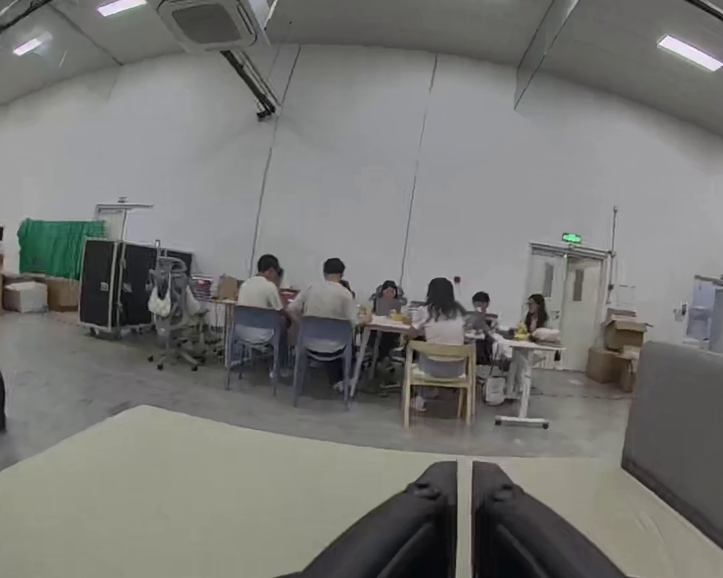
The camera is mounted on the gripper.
Which is nearer to the camera, would you say: the spot at pixel [675, 445] or the spot at pixel [562, 394]? Tell me briefly.
Answer: Going with the spot at pixel [675, 445].
Looking at this photo, what's the depth of the spot at pixel [559, 443] (meters)? Tell me briefly.
Answer: Close to 2.58 meters.
How far is the spot at pixel [590, 377] from me, looking through this camera (meters)? Tell me briefly.
Answer: 5.34 meters, roughly.
For this image, is the spot at pixel [559, 476] less than 2.5 meters away from the camera? (Y/N)
Answer: Y
Of the two, the spot at pixel [650, 33] and the spot at pixel [587, 328], which is closest to the camera? Tell me briefly.
Answer: Closer: the spot at pixel [650, 33]
